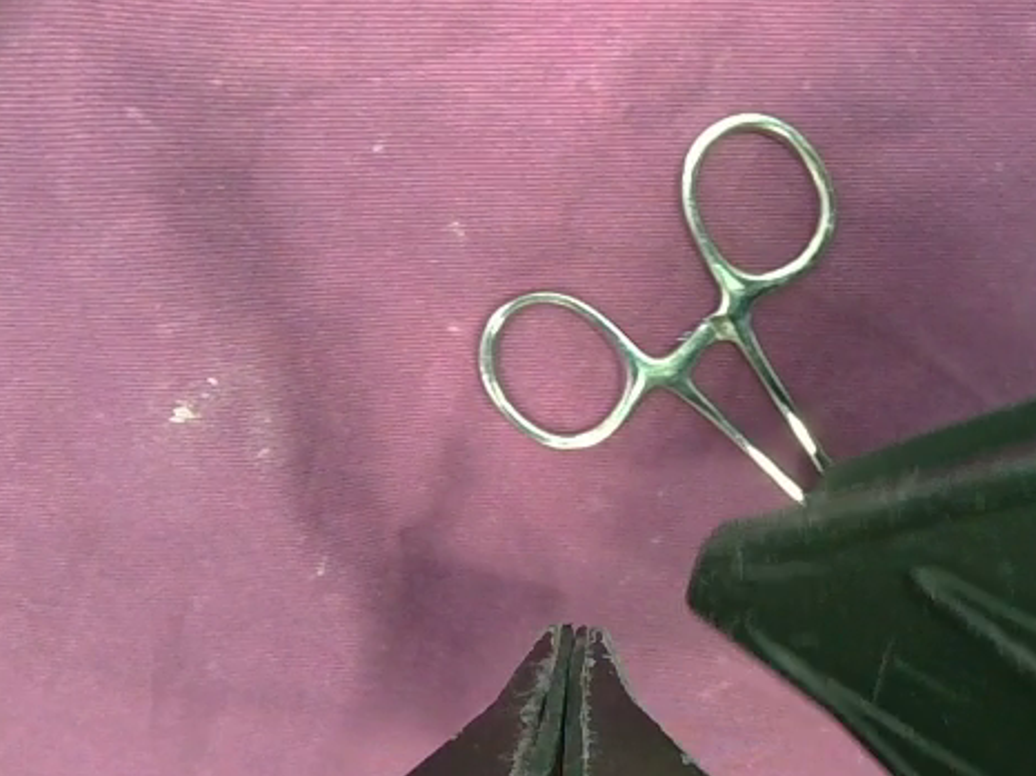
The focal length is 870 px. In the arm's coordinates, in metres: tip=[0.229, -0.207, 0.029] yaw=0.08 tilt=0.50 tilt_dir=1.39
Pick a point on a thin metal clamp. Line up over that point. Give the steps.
Thin metal clamp: at (665, 361)
Going straight down, the gripper lands at: (569, 600)
Offset right in the picture ≈ 0.017 m
Offset up in the picture ≈ 0.046 m
Picture right, in the arm's axes = (cos(yaw), sin(yaw)) = (cos(0.08), sin(0.08)) = (0.997, 0.080)
Picture up, in the arm's axes = (-sin(yaw), cos(yaw)) = (-0.080, 0.997)
Move = offset right * picture right + offset up * picture up = 0.017 * (0.997, 0.080) + 0.046 * (-0.080, 0.997) = (0.013, 0.047) m
Goal = tip + move = (0.229, -0.207) + (0.013, 0.047) = (0.242, -0.160) m
Length of the move = sqrt(0.013^2 + 0.047^2) = 0.049 m
Lined up already (within 0.02 m)? 0.049 >= 0.02, so no
